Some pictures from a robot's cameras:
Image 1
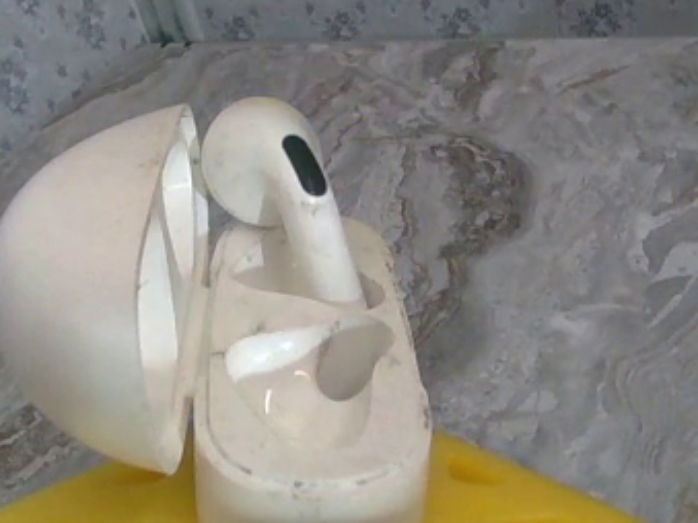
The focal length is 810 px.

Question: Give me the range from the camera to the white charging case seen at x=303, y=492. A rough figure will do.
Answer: 6 centimeters or so.

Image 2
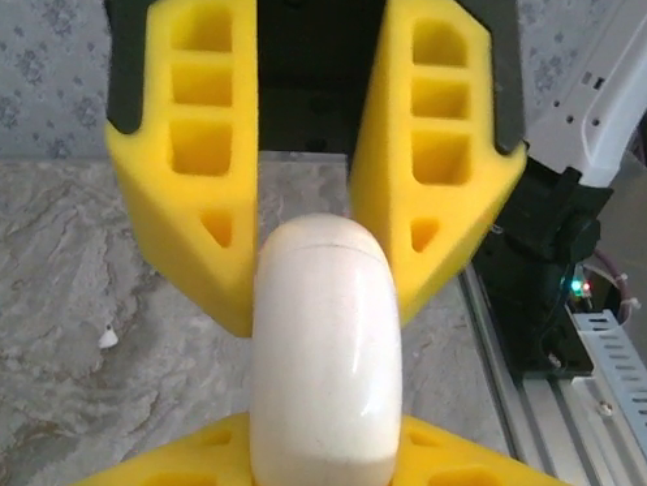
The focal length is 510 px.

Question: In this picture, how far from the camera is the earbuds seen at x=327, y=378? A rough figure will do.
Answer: Estimated at 6 centimeters.

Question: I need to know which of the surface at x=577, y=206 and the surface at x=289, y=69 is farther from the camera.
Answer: the surface at x=577, y=206

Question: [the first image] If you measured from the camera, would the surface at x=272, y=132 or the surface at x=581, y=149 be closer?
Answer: The surface at x=272, y=132, by the look of it.

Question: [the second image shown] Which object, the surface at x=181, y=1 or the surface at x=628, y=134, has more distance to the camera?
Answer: The surface at x=628, y=134 is more distant.

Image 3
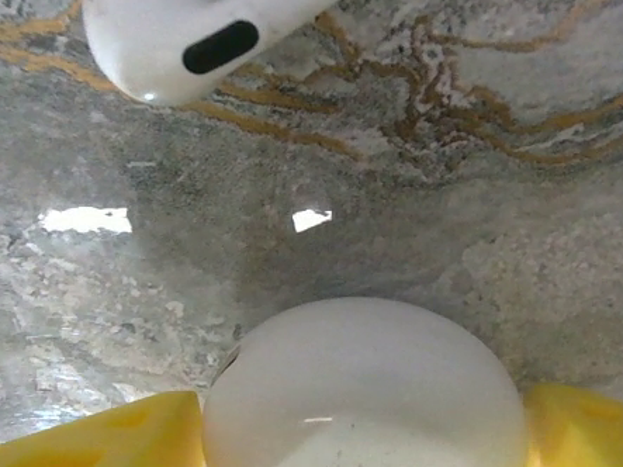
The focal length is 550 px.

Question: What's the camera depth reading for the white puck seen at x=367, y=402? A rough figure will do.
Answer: The depth is 7 centimeters.

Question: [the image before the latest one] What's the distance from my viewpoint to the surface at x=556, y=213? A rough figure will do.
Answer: Around 39 centimeters.

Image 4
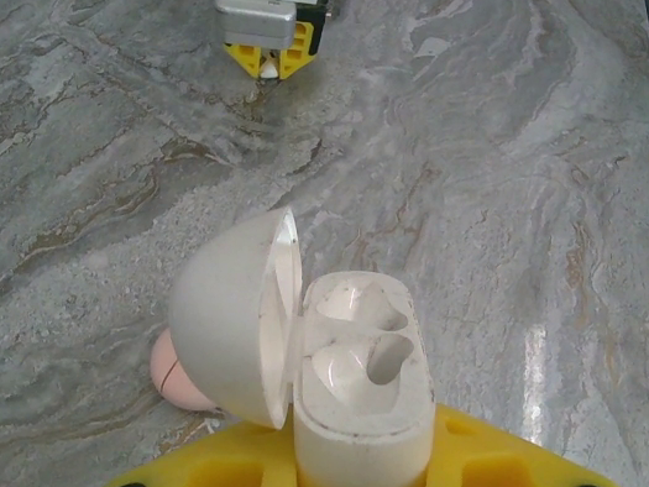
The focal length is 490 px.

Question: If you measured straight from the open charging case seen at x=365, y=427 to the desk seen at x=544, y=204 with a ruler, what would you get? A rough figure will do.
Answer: That's roughly 31 centimeters.

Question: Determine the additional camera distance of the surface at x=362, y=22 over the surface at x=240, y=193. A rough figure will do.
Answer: 10 centimeters more distance.

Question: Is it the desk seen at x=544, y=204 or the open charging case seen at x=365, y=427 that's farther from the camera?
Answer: Probably the desk.

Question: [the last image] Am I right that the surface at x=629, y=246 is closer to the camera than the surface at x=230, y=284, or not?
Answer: no

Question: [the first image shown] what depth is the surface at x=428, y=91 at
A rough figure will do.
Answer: Its depth is about 57 centimeters.

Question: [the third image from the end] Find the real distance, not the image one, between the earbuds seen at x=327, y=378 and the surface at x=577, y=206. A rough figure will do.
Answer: 39 centimeters or so.

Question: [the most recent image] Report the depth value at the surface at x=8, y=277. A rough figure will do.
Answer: Close to 28 centimeters.

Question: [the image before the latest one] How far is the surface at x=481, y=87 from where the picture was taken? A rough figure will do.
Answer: 6 centimeters.

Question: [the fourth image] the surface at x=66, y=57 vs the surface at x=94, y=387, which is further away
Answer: It would be the surface at x=66, y=57.

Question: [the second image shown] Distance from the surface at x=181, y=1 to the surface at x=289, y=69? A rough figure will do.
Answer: Around 5 centimeters, point to point.

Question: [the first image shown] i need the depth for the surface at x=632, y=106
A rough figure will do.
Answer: Maybe 50 centimeters.

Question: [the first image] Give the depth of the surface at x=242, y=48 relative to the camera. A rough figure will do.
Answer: The surface at x=242, y=48 sits about 69 centimeters away.

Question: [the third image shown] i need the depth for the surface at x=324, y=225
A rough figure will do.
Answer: That's 8 centimeters.

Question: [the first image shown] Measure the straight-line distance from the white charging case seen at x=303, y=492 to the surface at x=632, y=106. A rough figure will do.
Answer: Best guess: 49 centimeters.

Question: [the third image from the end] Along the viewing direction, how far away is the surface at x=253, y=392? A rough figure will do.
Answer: Around 7 centimeters.

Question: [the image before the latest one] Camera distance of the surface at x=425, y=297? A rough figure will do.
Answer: Approximately 8 centimeters.

